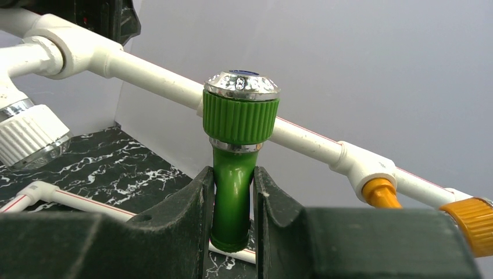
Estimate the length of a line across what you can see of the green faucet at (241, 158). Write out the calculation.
Physical size ≈ 8.5 cm
Edges: (241, 70), (241, 249)
Apparent size = 249 − 70 = 179 px
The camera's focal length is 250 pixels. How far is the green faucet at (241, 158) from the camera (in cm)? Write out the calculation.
Distance from the camera = focal length × physical size ÷ apparent size = 250 × 8.5 ÷ 179 = 11.9 cm
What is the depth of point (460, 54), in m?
0.49
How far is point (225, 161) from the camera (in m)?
0.12
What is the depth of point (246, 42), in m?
0.65
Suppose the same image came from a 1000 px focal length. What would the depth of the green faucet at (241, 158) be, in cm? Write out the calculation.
Distance from the camera = focal length × physical size ÷ apparent size = 1000 × 8.5 ÷ 179 = 47.5 cm
